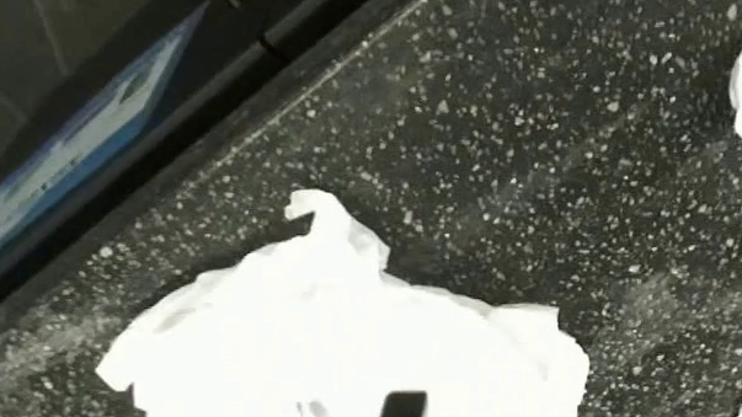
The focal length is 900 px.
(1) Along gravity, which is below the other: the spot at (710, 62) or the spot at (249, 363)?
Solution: the spot at (710, 62)
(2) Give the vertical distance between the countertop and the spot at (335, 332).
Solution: 1.0 inches
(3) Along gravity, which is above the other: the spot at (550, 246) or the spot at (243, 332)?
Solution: the spot at (243, 332)
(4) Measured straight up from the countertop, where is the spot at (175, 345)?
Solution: 1.0 inches
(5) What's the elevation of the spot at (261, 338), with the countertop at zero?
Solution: 1.0 inches
